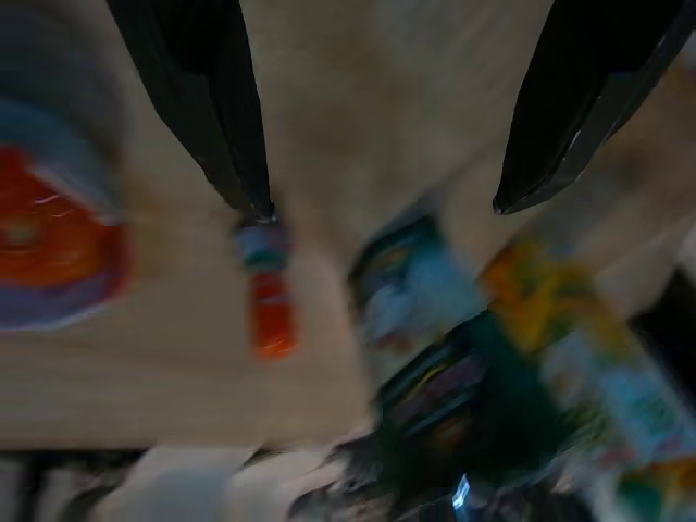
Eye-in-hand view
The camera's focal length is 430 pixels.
[request] Tell me whether pixel x=462, y=34 is closer to the camera than pixel x=570, y=323.
[reply] Yes.
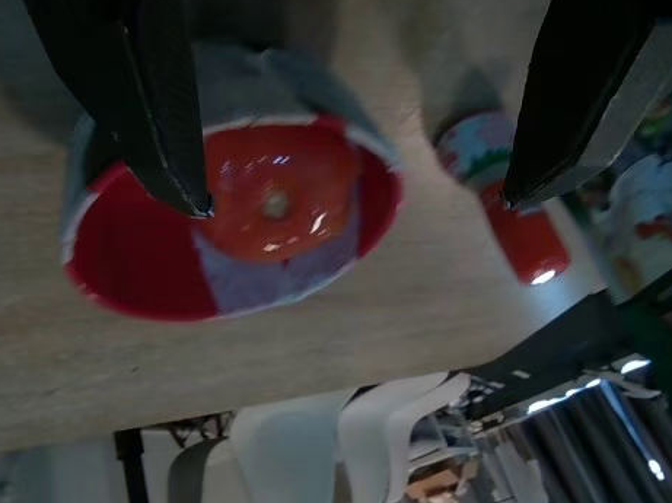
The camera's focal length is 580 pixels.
[request] Tell me whether pixel x=92, y=6 is closer to the camera than pixel x=13, y=85.
[reply] Yes.
